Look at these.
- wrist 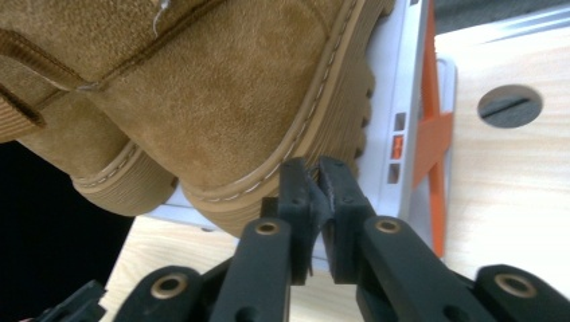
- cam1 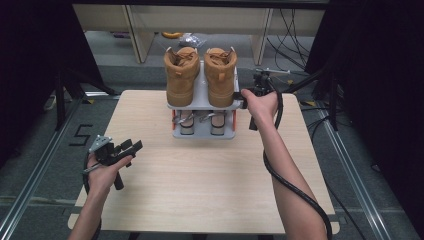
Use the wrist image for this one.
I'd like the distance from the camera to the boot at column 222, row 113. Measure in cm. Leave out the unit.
12
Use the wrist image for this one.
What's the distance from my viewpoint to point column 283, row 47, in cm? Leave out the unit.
12
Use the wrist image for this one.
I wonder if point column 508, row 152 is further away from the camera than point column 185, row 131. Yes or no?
yes
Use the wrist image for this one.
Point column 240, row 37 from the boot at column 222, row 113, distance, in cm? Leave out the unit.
3
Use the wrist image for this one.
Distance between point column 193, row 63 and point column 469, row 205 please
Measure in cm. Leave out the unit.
26
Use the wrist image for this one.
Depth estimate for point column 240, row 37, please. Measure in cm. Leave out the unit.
11
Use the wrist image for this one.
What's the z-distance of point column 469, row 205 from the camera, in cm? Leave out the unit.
26
